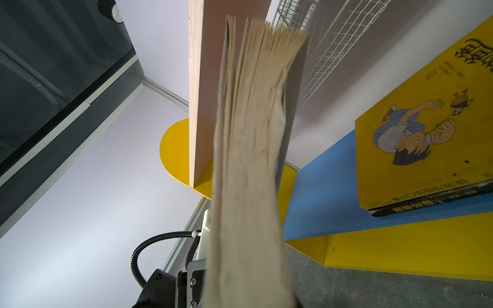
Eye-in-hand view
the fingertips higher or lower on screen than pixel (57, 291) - Higher.
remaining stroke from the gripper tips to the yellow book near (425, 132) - 10.0 centimeters.
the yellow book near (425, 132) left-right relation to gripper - Right.
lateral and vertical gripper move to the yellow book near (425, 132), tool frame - Right by 18.1 centimeters and up by 2.2 centimeters.
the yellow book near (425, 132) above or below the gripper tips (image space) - Above.
